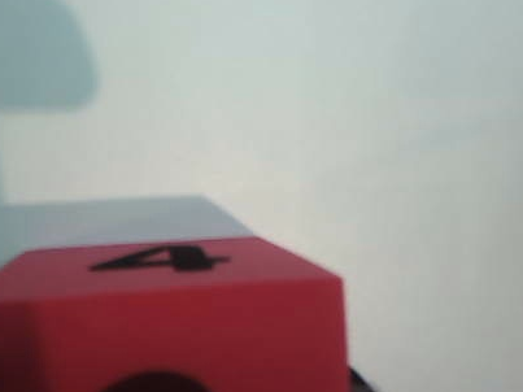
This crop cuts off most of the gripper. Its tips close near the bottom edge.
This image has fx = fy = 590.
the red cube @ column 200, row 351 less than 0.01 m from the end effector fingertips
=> no
